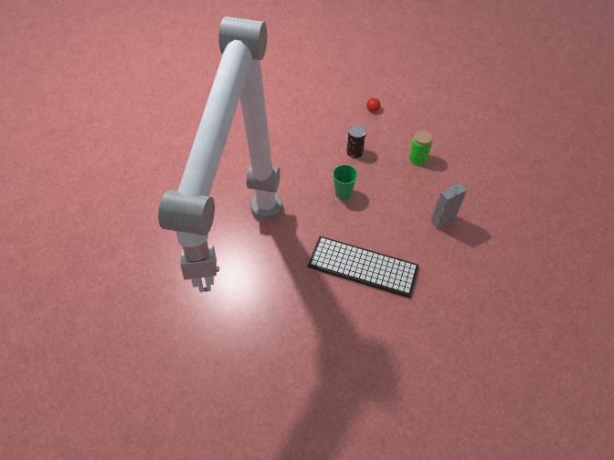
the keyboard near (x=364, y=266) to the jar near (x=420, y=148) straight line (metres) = 0.54
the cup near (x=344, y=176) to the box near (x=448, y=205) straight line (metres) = 0.40
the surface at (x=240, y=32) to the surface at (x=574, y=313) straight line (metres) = 1.34
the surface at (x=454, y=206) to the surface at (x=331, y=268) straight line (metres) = 0.48
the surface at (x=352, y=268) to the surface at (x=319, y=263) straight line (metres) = 0.11
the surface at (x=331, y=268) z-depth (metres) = 1.71
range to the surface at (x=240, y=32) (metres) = 1.20
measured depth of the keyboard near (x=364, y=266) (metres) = 1.71
